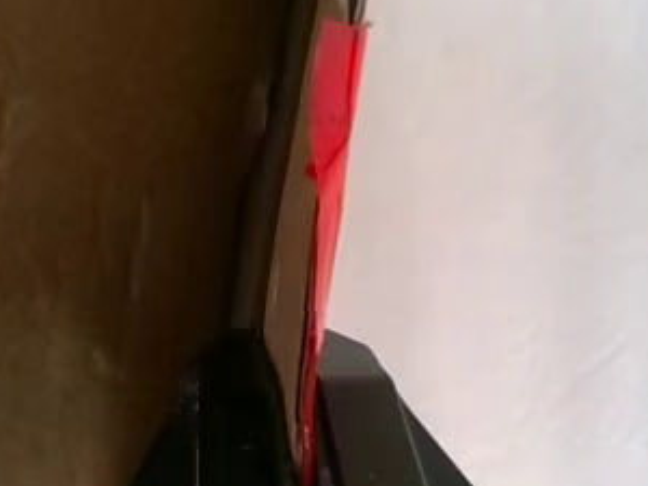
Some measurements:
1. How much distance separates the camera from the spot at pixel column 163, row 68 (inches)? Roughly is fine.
Its depth is about 3 inches.
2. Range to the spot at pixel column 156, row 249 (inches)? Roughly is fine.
Roughly 4 inches.
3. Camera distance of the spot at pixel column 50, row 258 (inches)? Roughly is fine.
The spot at pixel column 50, row 258 sits about 3 inches away.
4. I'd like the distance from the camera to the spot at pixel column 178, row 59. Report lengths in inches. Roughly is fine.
About 4 inches.
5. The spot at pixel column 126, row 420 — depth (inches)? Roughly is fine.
Looks like 4 inches.
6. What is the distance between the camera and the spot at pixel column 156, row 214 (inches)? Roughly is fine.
Somewhere near 4 inches.
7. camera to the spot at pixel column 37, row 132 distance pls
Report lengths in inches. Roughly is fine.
Close to 3 inches.
